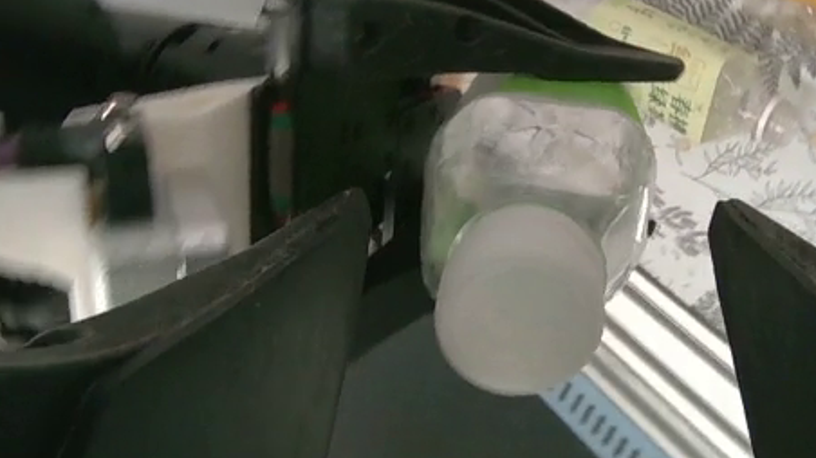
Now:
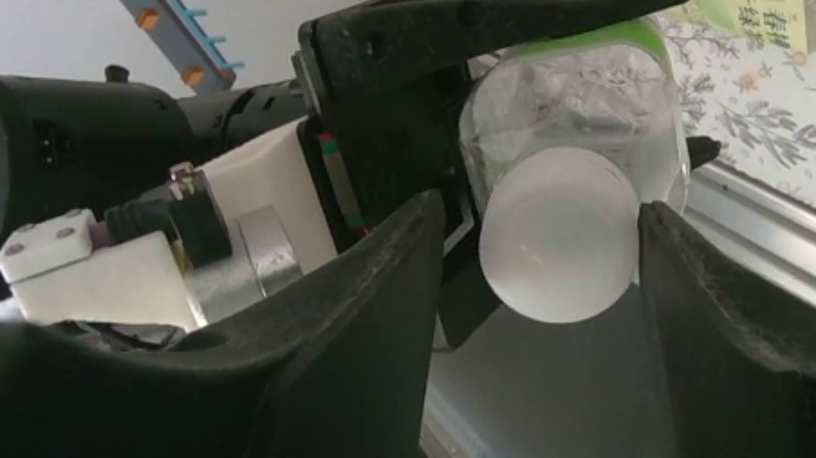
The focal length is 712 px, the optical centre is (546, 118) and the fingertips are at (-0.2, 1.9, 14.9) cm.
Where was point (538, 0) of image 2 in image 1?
[533, 35]
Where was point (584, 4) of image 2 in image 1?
[575, 53]
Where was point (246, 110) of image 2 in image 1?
[184, 46]
